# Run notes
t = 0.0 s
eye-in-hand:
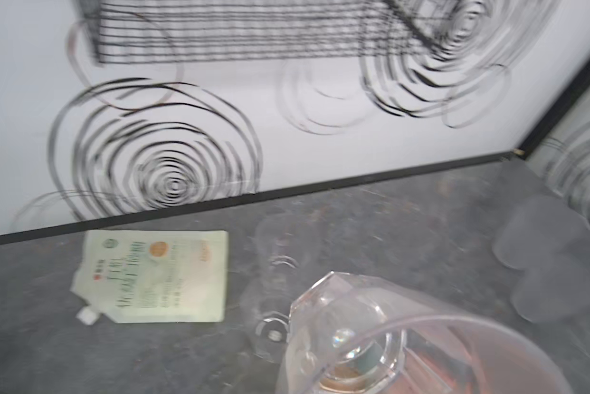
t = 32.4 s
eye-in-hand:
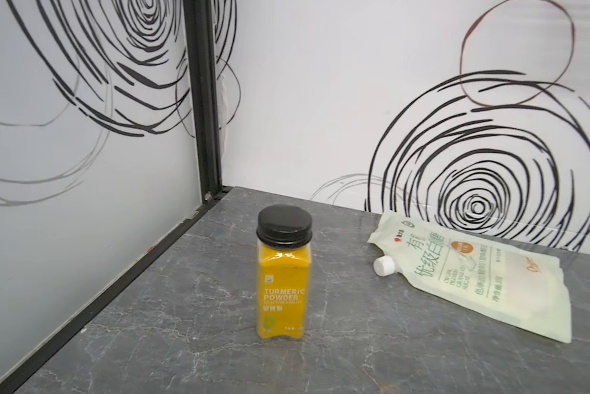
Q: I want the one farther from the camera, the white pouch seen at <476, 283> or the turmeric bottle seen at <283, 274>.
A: the white pouch
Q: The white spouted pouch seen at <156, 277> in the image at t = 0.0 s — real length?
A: 212 mm
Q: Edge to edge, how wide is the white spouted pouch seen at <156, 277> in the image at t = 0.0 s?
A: 136 mm
